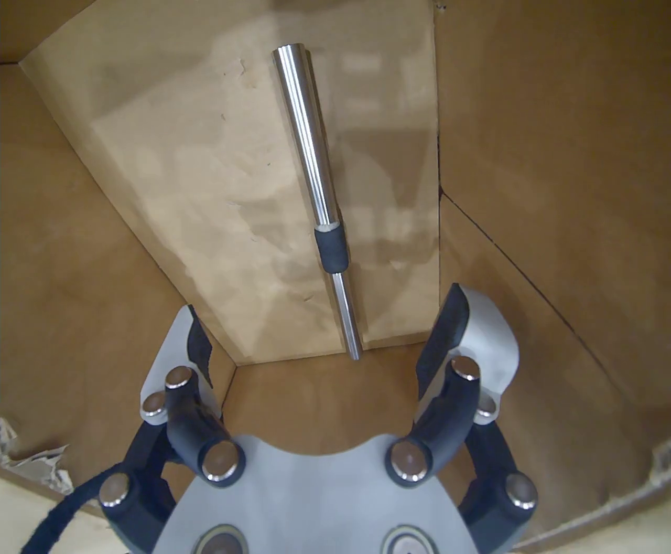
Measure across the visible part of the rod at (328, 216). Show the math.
Physical size ≈ 22.9 cm
Endpoints: (289, 44), (360, 356)
Size in pixels = √((360 - 289)² + (356 - 44)²) = 320 px
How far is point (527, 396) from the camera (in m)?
0.103
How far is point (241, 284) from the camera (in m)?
0.214
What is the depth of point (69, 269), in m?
0.143
